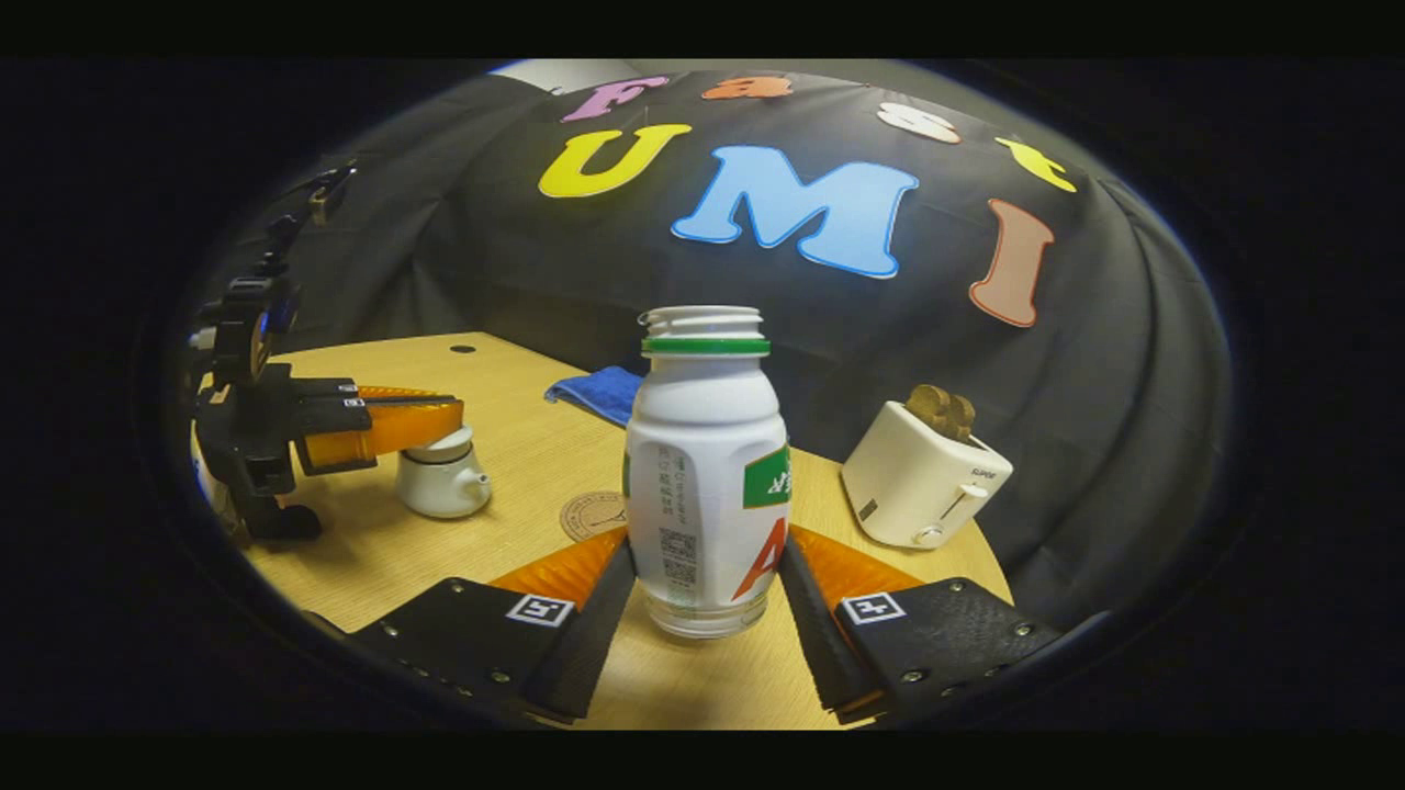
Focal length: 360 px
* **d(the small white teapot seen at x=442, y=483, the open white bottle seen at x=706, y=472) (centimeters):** 19
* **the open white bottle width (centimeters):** 5
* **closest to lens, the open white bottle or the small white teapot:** open white bottle
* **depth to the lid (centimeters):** 19
